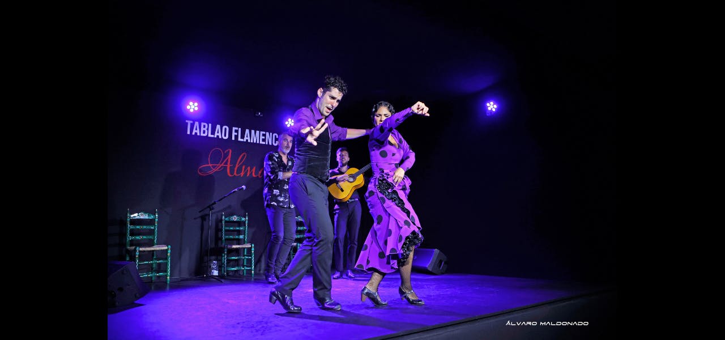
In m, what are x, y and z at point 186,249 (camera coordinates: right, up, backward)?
(-2.53, -1.15, -6.43)

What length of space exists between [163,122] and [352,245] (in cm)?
319

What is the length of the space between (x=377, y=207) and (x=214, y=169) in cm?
397

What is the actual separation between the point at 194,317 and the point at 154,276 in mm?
3025

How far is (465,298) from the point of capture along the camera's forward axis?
3.96 metres

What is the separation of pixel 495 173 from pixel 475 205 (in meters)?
0.58

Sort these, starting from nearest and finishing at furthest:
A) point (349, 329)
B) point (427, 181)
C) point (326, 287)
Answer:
point (349, 329), point (326, 287), point (427, 181)

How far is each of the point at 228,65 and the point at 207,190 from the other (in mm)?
2017

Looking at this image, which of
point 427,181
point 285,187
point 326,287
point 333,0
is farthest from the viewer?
point 427,181

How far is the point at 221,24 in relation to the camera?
4621 mm

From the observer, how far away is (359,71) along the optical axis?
6098 millimetres

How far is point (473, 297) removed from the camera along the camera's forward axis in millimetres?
4000

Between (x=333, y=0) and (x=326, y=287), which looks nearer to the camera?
(x=326, y=287)

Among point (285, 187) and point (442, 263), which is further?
point (442, 263)

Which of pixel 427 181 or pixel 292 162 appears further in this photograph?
pixel 427 181

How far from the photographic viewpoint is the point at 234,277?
6.05 metres

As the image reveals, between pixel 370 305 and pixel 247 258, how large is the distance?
379cm

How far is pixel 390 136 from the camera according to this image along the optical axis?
372cm

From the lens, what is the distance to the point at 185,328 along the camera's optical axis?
273 centimetres

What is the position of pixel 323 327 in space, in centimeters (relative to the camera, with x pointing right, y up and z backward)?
(-23, -94, -267)

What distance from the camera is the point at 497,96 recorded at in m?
6.71

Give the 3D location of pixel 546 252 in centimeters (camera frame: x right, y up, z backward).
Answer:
(249, -111, -602)

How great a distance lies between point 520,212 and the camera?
20.9ft
